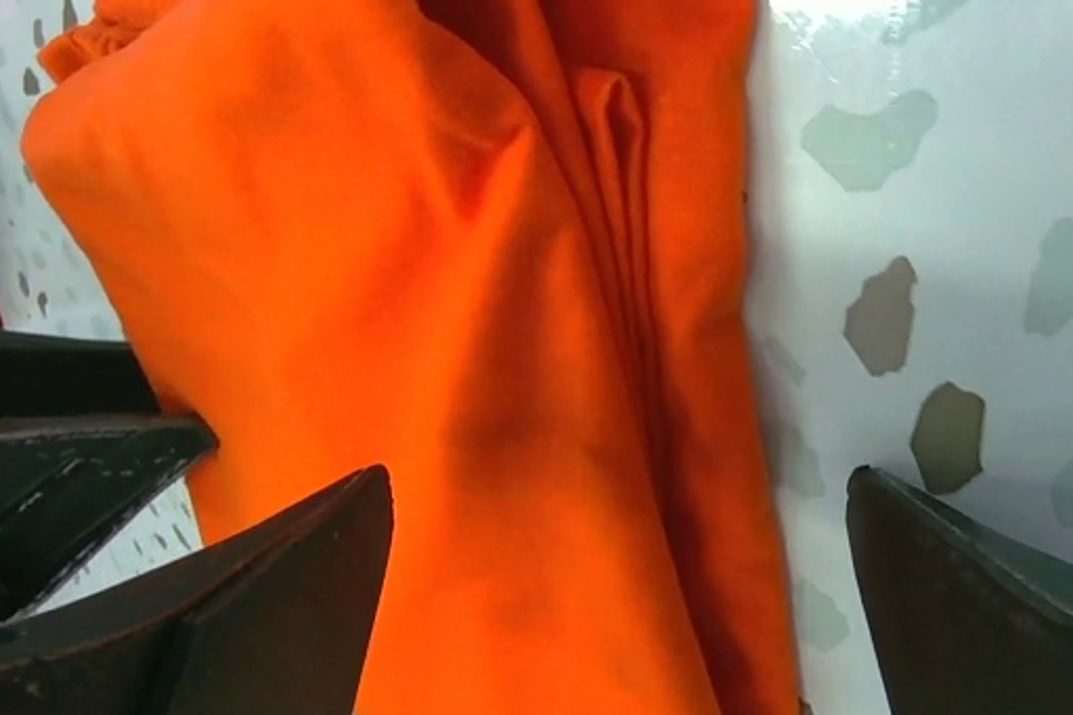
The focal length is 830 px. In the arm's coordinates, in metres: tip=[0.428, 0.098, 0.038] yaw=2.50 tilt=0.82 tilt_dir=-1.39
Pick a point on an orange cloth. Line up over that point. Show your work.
Orange cloth: at (388, 154)
Where the gripper would land: (631, 480)
Offset right in the image ~ -0.040 m
Offset up in the image ~ 0.057 m
Image right, in the arm's axes = (cos(yaw), sin(yaw)) = (cos(2.50), sin(2.50)) = (-0.801, 0.598)
Image up, in the arm's axes = (-sin(yaw), cos(yaw)) = (-0.598, -0.801)
Move = offset right * image right + offset up * image up = -0.040 * (-0.801, 0.598) + 0.057 * (-0.598, -0.801) = (-0.002, -0.070) m
Goal = tip + move = (0.428, 0.098) + (-0.002, -0.070) = (0.426, 0.028) m
Distance to move = sqrt((-0.002)**2 + (-0.070)**2) = 0.070 m
Already lined up (within 0.02 m)? 0.070 >= 0.02, so no
